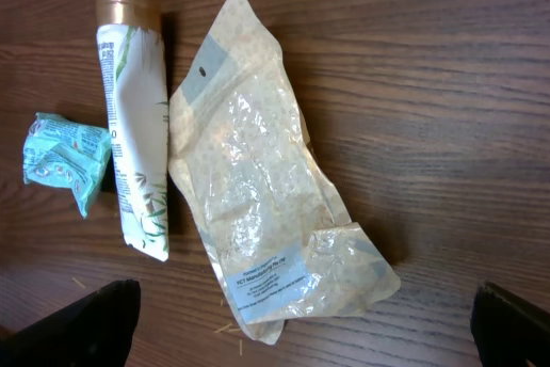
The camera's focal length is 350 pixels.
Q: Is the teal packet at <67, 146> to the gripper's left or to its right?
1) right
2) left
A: 2
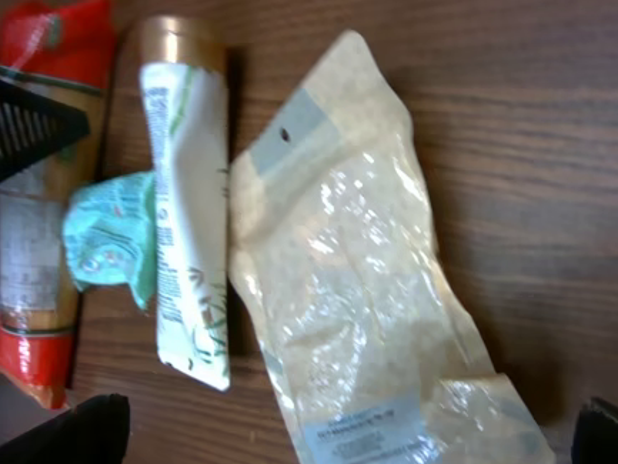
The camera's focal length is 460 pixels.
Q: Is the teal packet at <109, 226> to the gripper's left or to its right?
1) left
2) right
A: 1
